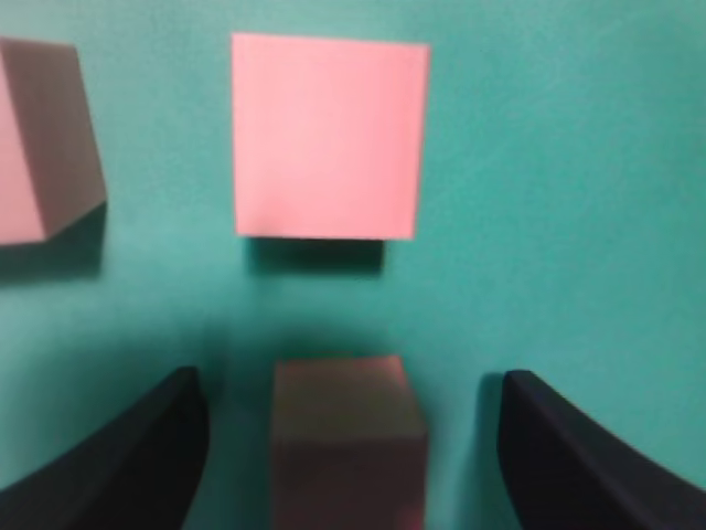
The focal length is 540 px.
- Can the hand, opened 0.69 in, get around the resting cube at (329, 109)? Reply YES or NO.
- NO
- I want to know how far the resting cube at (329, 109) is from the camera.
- 0.08 m
